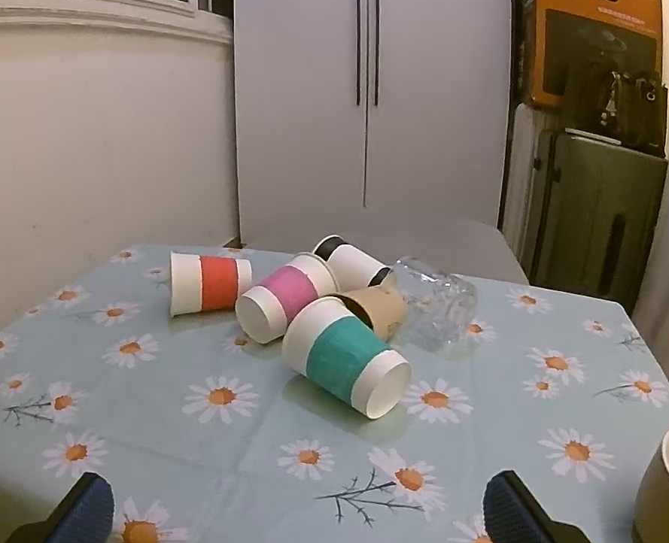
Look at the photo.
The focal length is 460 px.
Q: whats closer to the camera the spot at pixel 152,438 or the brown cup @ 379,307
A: The spot at pixel 152,438.
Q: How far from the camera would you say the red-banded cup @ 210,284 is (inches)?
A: About 19.3 in.
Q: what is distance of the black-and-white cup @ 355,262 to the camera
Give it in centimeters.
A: About 51.7 cm.
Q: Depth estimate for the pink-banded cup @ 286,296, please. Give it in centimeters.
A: About 44.9 cm.
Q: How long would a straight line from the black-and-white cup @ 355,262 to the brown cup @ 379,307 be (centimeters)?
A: About 9.2 cm.
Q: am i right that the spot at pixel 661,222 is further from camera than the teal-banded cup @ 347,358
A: Yes.
